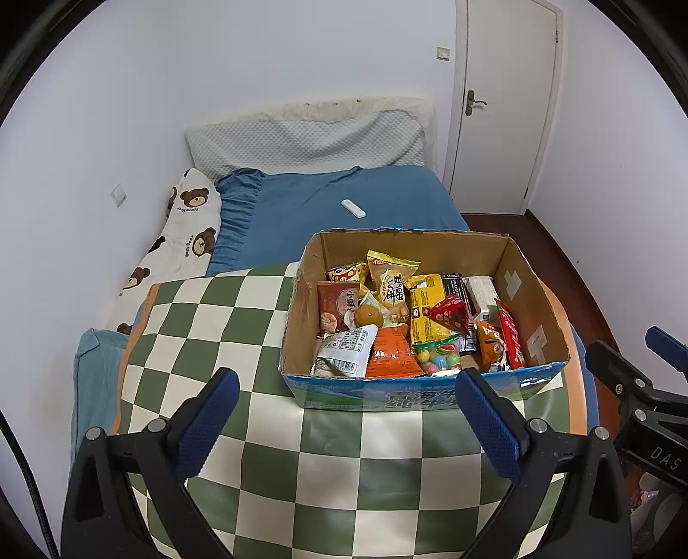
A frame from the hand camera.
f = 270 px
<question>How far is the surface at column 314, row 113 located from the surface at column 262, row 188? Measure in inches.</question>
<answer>Approximately 20 in.</answer>
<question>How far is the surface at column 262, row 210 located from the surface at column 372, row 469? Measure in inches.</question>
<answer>Approximately 47 in.</answer>
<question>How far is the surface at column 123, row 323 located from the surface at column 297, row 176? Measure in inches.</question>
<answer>Approximately 45 in.</answer>
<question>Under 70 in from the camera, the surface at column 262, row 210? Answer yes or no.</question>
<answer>Yes.</answer>
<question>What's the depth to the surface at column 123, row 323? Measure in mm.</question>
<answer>Approximately 692 mm.</answer>
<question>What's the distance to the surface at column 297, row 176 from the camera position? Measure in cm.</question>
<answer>Approximately 138 cm.</answer>
